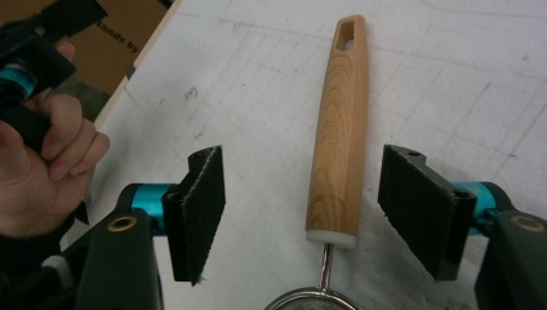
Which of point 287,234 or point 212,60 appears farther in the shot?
point 212,60

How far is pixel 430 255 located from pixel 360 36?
11.6 centimetres

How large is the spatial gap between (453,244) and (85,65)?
6.673 feet

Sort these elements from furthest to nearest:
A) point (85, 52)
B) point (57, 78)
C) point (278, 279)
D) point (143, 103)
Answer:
point (85, 52) > point (143, 103) > point (57, 78) > point (278, 279)

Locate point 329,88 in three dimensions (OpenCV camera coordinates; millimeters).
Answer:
(28, -33, 140)

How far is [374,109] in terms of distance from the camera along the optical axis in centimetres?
13.7

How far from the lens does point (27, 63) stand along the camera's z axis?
0.15 meters

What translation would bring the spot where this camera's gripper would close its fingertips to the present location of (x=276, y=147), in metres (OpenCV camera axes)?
(-0.007, -0.013, 0.055)

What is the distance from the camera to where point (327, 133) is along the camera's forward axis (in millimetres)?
129

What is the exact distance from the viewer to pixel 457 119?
0.11 meters

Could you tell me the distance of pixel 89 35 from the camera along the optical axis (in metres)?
1.57

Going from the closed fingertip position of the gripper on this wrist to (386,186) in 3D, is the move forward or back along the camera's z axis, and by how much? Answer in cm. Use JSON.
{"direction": "back", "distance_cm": 2.0}

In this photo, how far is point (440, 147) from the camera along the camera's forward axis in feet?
0.37

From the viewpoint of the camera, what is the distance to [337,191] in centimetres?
11.5

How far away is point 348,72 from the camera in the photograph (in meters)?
0.14

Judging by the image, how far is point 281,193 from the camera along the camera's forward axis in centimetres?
15.2

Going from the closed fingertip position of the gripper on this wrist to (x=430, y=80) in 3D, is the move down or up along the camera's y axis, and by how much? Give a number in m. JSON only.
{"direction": "up", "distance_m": 0.042}

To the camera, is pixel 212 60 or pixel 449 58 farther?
pixel 212 60

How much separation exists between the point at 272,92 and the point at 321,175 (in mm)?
88

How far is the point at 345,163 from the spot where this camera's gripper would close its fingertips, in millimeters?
23

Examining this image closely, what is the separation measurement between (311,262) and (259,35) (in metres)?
0.18

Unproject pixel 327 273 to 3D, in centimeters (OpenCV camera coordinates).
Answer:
(2.3, 5.0, 11.9)

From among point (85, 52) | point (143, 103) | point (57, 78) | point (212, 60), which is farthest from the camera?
point (85, 52)

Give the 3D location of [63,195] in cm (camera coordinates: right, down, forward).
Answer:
(-18.8, 3.6, 24.9)

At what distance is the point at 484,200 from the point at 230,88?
0.617 feet

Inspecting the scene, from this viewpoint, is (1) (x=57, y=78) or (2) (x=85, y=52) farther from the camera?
(2) (x=85, y=52)
